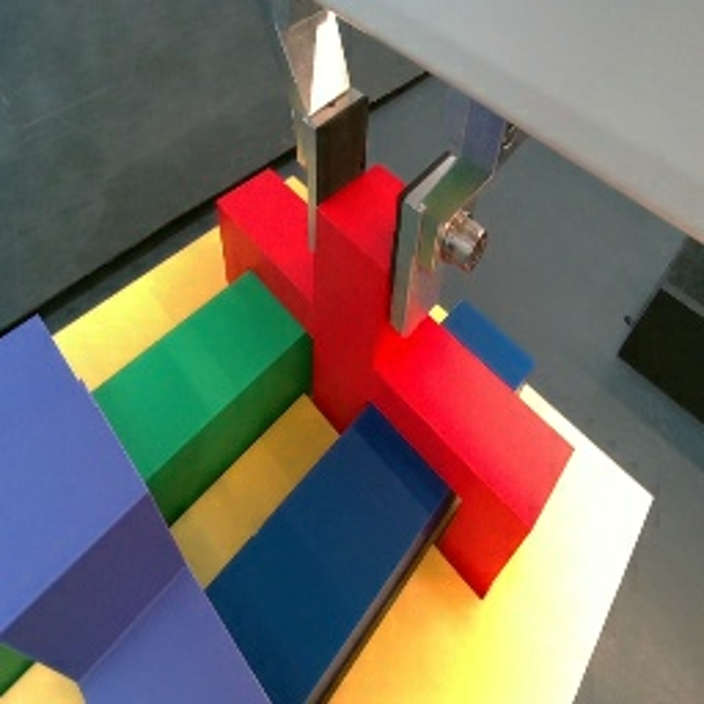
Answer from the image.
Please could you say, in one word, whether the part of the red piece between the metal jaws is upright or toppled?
Upright
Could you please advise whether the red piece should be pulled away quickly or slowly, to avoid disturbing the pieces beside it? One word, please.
Slowly
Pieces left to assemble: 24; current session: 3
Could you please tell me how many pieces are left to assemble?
There are 24 pieces left to assemble.
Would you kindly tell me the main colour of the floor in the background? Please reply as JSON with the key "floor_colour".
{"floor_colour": "grey"}
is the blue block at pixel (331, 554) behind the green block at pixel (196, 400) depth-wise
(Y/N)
N
